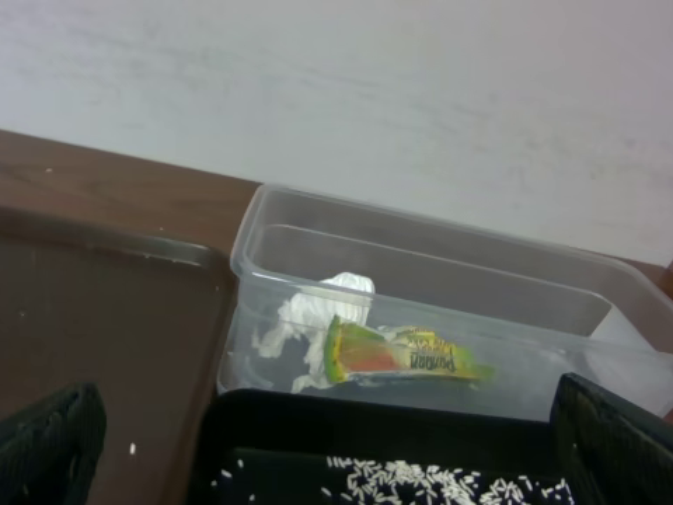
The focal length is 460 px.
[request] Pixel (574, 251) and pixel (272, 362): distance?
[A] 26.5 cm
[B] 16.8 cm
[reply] [A] 26.5 cm
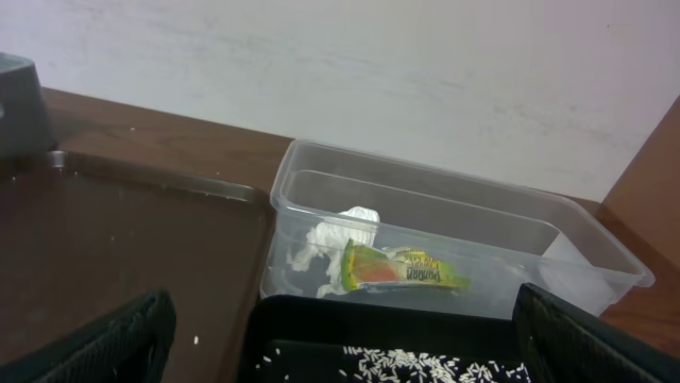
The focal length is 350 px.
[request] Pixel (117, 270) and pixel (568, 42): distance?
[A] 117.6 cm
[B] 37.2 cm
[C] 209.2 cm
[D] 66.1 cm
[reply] [D] 66.1 cm
